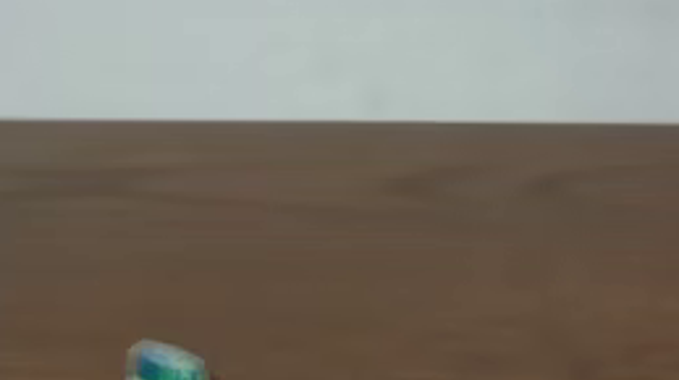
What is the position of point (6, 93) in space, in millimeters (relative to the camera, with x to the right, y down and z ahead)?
(-241, -69, 663)

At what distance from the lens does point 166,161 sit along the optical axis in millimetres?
591

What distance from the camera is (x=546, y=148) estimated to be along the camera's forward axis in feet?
1.88

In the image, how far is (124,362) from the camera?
1.310 ft

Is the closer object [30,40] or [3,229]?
[3,229]

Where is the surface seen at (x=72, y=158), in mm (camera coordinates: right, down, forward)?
(-178, -20, 604)

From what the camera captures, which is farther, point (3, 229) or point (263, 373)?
point (3, 229)

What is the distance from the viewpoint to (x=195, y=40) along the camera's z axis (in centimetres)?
62.2

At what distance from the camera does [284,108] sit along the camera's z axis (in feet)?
2.09

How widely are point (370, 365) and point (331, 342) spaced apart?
2.6 cm

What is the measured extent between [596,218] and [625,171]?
0.217 feet

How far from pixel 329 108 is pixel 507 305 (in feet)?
0.85

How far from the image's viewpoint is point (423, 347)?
0.39 meters

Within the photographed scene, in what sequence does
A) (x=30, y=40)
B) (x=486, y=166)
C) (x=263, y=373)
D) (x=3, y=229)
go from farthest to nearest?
(x=30, y=40) > (x=486, y=166) > (x=3, y=229) > (x=263, y=373)

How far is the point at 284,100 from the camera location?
2.078ft

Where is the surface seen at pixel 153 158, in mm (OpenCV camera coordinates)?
(-123, -20, 596)

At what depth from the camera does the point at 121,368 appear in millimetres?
397

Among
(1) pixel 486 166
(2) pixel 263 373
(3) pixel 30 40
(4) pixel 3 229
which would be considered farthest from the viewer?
(3) pixel 30 40

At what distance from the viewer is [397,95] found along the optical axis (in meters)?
0.62

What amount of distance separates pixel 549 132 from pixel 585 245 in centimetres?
15.3

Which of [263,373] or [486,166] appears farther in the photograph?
[486,166]

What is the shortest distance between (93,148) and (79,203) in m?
0.08

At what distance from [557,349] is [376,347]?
0.08 metres
